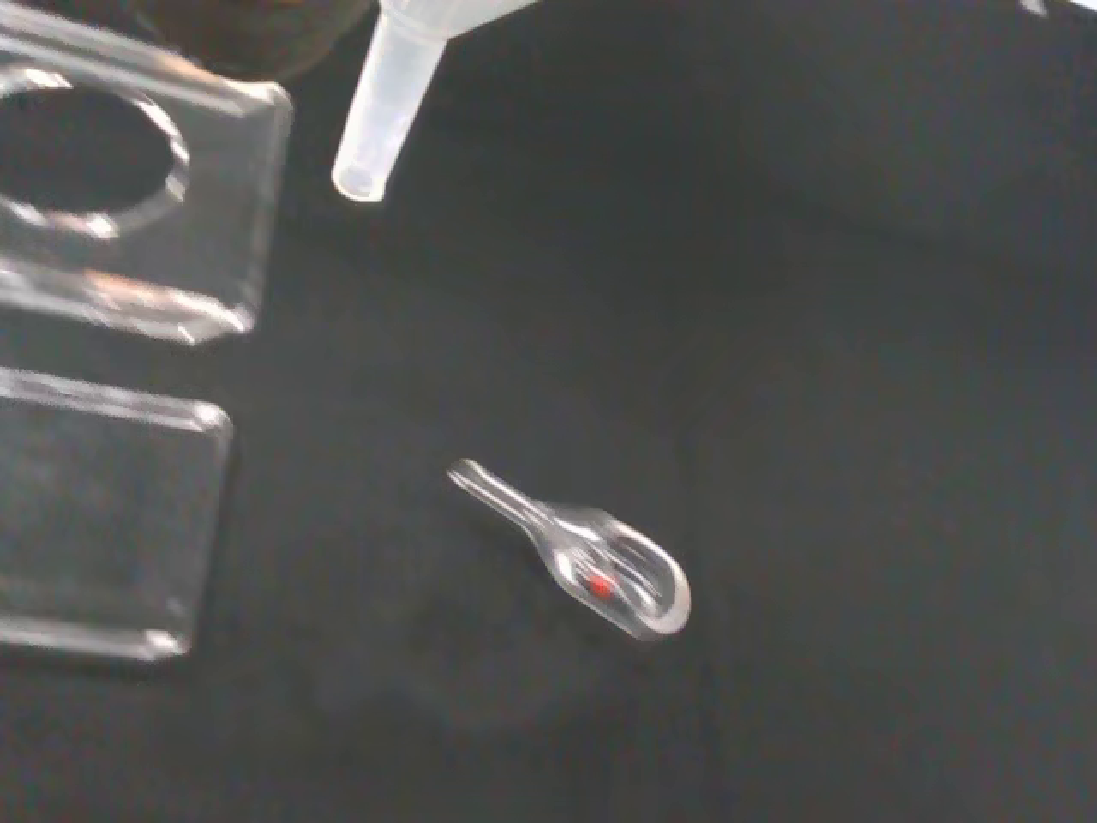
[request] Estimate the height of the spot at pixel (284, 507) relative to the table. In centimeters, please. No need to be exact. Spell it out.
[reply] Zero centimetres.
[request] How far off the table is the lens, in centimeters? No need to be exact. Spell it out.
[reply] Thirty-seven centimetres.
